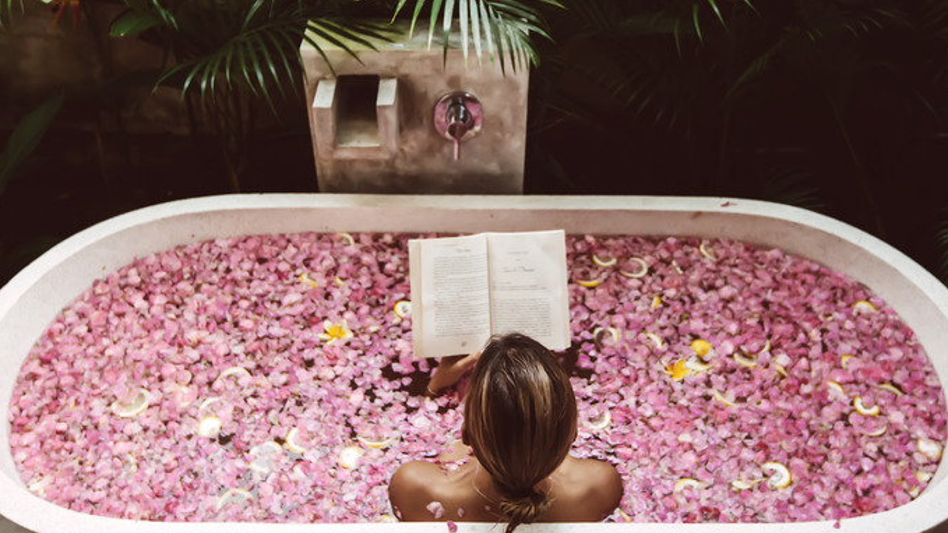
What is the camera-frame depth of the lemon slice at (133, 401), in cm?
206.2
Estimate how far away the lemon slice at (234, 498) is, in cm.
189.4
